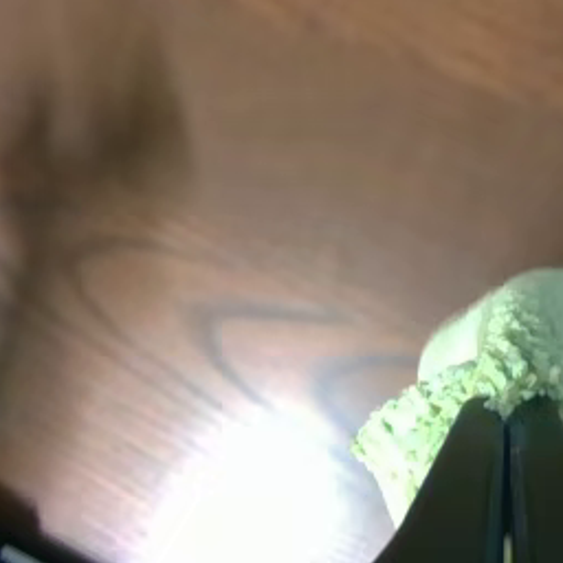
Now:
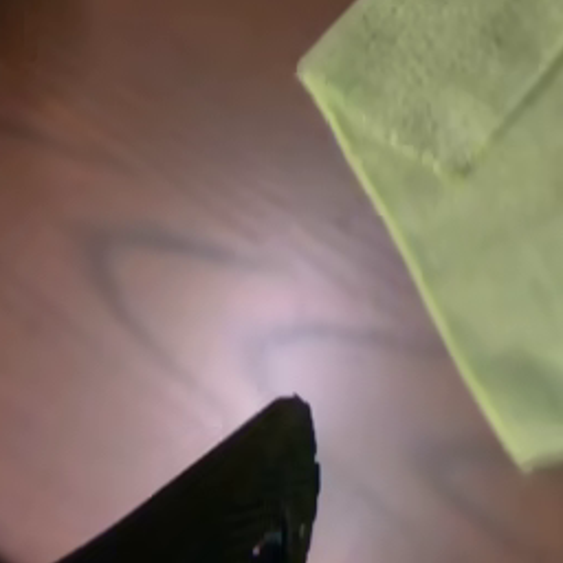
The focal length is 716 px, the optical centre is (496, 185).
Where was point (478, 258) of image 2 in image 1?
[474, 294]
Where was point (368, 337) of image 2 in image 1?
[405, 361]
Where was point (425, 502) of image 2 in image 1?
hidden
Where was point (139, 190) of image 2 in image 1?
[235, 276]
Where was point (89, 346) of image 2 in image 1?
[196, 393]
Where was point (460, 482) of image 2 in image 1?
hidden
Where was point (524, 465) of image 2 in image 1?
hidden
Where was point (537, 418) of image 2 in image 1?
hidden
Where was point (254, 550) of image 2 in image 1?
on the gripper
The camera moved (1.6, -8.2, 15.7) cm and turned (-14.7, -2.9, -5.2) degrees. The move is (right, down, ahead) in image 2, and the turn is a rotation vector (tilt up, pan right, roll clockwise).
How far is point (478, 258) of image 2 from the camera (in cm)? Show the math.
Same point in image 1: (474, 294)
Lens distortion: small
Without the rotation = (474, 294) rotated by (14.7, 2.9, 5.2) degrees = (509, 109)
Shift in y = 109 - 258 = -149 px
Pixels from centre = 109 - 185 = -76 px
Depth = (focal length · move down - pixels from centre · move ahead) / shift = (716 · (-8.2) - (-76) · 15.7) / (-149) = (-5871.2 - (-1193.2)) / (-149) = -4678 / (-149) = 31.4 cm
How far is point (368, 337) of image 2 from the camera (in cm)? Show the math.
Same point in image 1: (405, 361)
Lens distortion: small
Without the rotation = (405, 361) rotated by (14.7, 2.9, 5.2) degrees = (437, 167)
Shift in y = 167 - 337 = -170 px
Pixels from centre = 167 - 185 = -18 px
Depth = (focal length · move down - pixels from centre · move ahead) / shift = (716 · (-8.2) - (-18) · 15.7) / (-170) = (-5871.2 - (-282.6)) / (-170) = -5588.6 / (-170) = 32.9 cm
